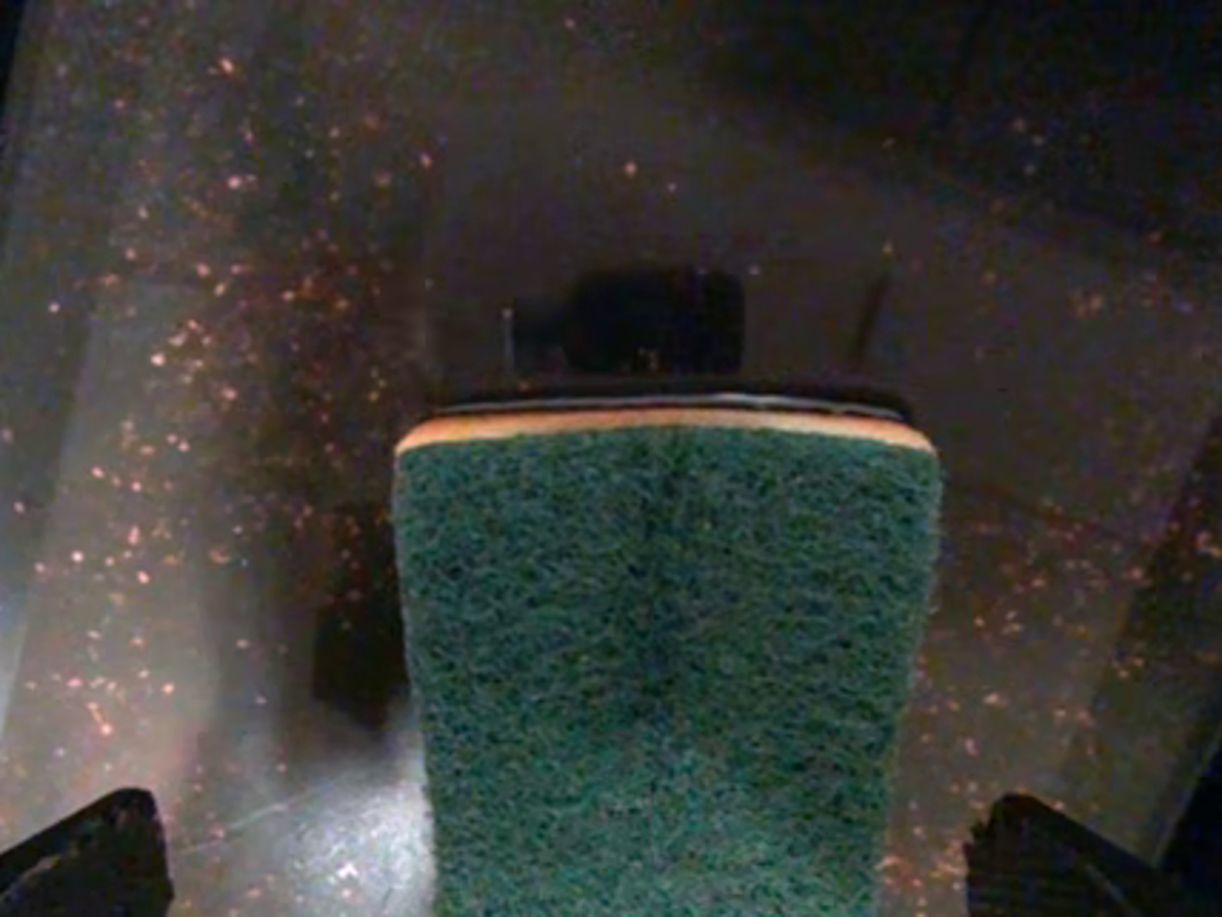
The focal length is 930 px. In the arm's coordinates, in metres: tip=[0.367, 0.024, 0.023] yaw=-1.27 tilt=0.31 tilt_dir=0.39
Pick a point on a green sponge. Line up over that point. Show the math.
Green sponge: pixel (666, 712)
Spot straight below the gripper: (561, 836)
Offset right in the image ≈ 0.010 m
Offset up in the image ≈ 0.014 m
Image right, in the arm's axes = (cos(yaw), sin(yaw)) = (cos(-1.27), sin(-1.27)) = (0.296, -0.955)
Image up, in the arm's axes = (-sin(yaw), cos(yaw)) = (0.955, 0.296)
Move = offset right × image right + offset up × image up = 0.010 × (0.296, -0.955) + 0.014 × (0.955, 0.296) = (0.016, -0.005) m
Target = tip + move = (0.367, 0.024) + (0.016, -0.005) = (0.383, 0.019) m
Distance to move = √(0.016² + (-0.005)²) = 0.017 m
Lined up before moving (within 0.02 m)? 0.017 < 0.02, so yes
